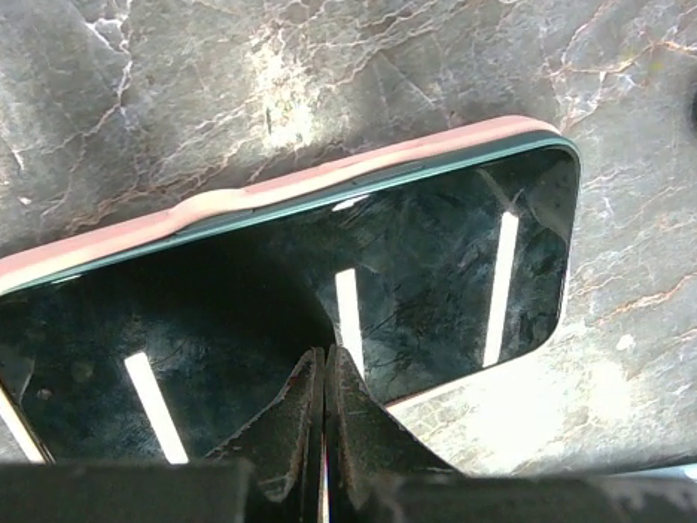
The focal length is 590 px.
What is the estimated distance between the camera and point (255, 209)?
127 millimetres

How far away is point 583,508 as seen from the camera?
0.110 ft

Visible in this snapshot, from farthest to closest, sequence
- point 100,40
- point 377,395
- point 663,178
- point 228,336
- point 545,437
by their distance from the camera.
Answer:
point 545,437 > point 663,178 > point 377,395 > point 228,336 > point 100,40

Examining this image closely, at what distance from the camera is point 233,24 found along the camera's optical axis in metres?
0.123

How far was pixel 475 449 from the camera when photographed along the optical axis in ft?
0.688

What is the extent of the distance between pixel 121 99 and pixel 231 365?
65mm

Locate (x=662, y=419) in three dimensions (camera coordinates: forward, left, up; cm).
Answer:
(24.7, -13.3, -6.7)

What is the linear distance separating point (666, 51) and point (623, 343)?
102mm

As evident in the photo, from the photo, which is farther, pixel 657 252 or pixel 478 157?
pixel 657 252

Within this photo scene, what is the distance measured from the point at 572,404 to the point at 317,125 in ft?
0.490

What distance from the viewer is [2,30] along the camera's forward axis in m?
0.109

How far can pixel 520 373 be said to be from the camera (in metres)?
0.201

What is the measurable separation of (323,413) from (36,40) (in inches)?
3.53

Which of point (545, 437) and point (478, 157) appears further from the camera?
point (545, 437)

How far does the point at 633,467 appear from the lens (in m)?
0.255

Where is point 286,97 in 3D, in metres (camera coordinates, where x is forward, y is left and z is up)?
(0.134, 0.014, 0.037)

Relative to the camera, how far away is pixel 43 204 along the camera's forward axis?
0.405 feet

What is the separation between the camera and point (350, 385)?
0.384 feet

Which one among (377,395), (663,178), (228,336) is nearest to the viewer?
(228,336)

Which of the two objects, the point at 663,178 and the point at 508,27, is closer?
the point at 508,27

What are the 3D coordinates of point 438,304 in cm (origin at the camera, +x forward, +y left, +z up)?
(15.7, -2.4, -1.2)

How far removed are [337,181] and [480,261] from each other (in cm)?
4.6

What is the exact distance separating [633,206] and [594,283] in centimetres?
2.8
